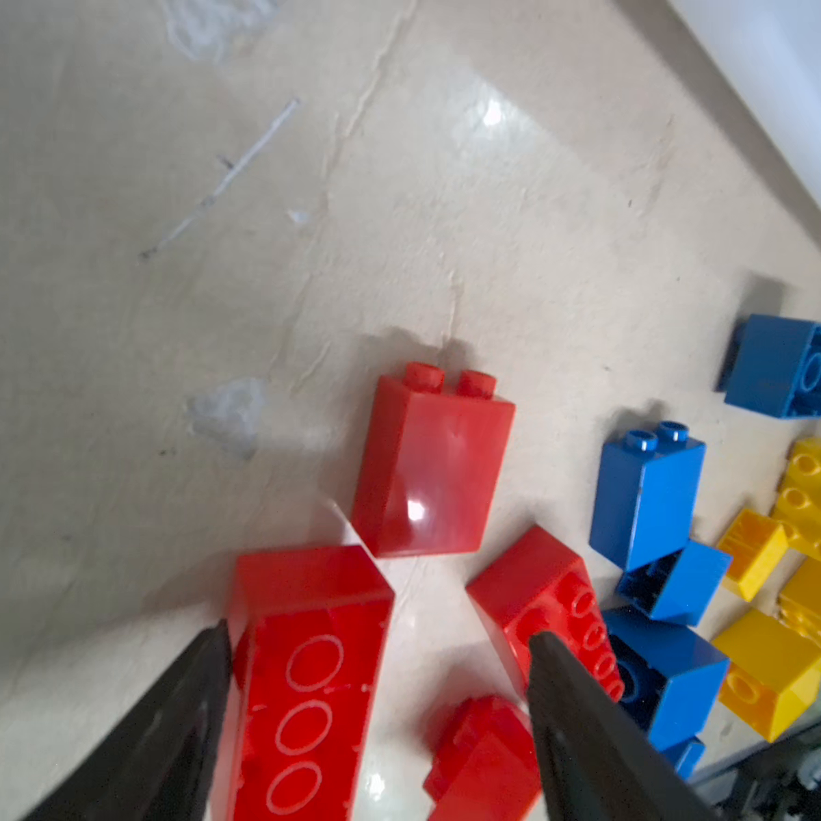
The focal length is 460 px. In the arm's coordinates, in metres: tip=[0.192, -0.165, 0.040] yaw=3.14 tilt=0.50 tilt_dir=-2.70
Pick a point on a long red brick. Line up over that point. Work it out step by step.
Long red brick: at (308, 683)
Going straight down, the gripper lands at: (358, 634)
Gap right in the picture ≈ -0.012 m
Gap up in the picture ≈ -0.006 m
Picture right, in the arm's axes = (cos(yaw), sin(yaw)) = (cos(3.14), sin(3.14)) = (-1.000, 0.002)
Picture up, in the arm's axes = (-sin(yaw), cos(yaw)) = (-0.002, -1.000)
Move = gap right × picture right + gap up × picture up = -0.012 × (-1.000, 0.002) + (-0.006) × (-0.002, -1.000) = (0.012, 0.006) m
Target = tip + move = (0.192, -0.165) + (0.012, 0.006) = (0.204, -0.159) m
Distance to move = √(0.012² + 0.006²) = 0.013 m
Lined up before the move (within 0.02 m)? 0.013 < 0.02, so yes
